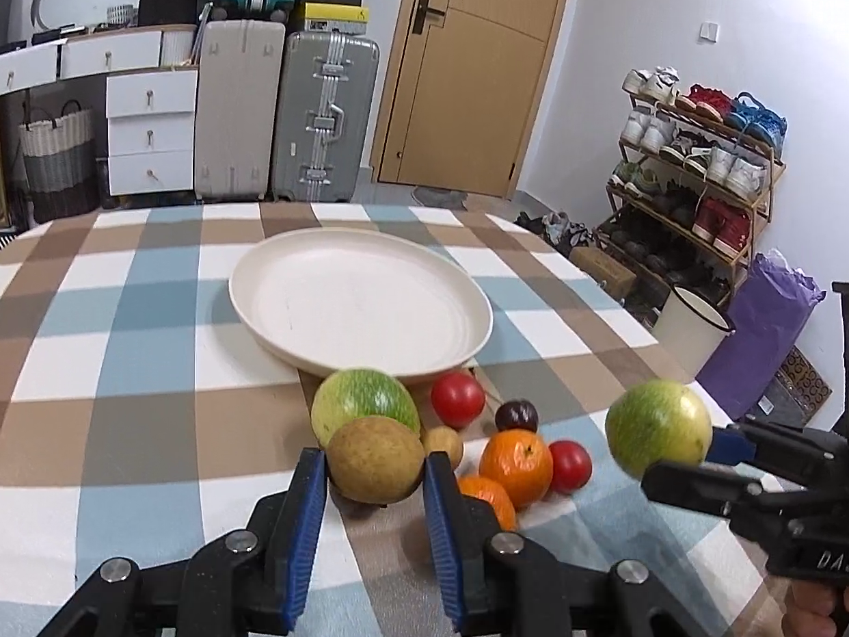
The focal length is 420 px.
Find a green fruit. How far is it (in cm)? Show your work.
Pixel: (366, 400)
Edges: (310, 411), (411, 397)
Apparent span = √((411 − 310)² + (411 − 397)²) = 102 px
Physical span ≈ 4.9 cm
Distance from the camera = focal length × physical span / apparent span = 420 × 4.9 / 102 = 20.2 cm
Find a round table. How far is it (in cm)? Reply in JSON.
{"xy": [44, 404], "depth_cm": 19.7}
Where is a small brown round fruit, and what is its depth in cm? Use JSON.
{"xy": [376, 460], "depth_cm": 11.3}
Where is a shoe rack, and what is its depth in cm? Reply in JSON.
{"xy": [701, 178], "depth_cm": 101.6}
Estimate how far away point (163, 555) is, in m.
0.154
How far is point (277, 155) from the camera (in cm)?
142.7
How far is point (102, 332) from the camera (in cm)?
25.5
